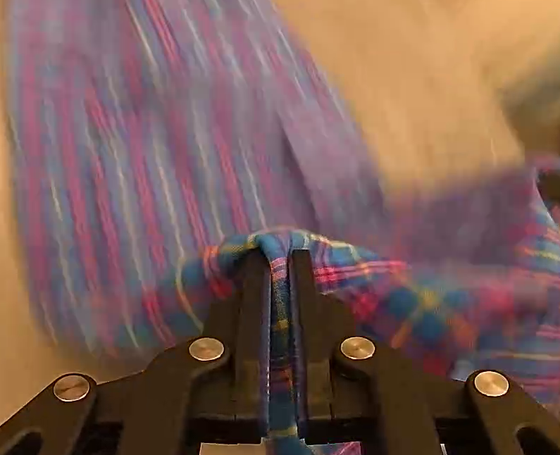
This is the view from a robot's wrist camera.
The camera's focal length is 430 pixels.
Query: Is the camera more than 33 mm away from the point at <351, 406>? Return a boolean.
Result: True
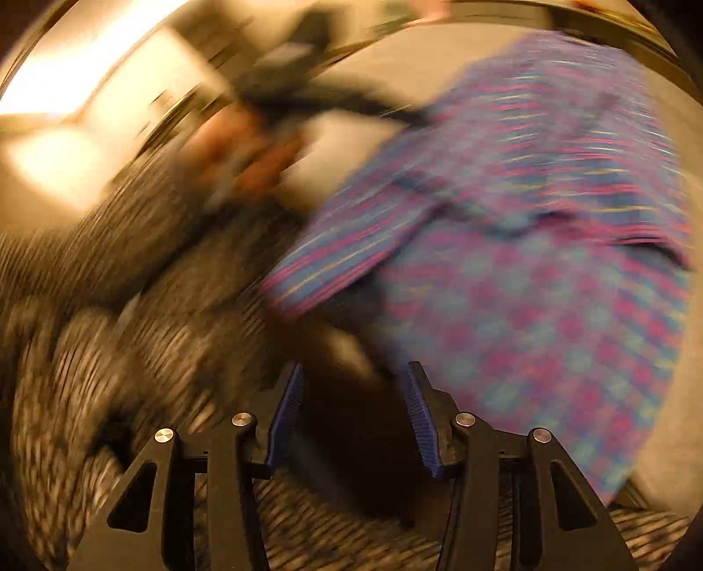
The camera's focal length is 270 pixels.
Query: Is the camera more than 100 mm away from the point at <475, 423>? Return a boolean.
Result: False
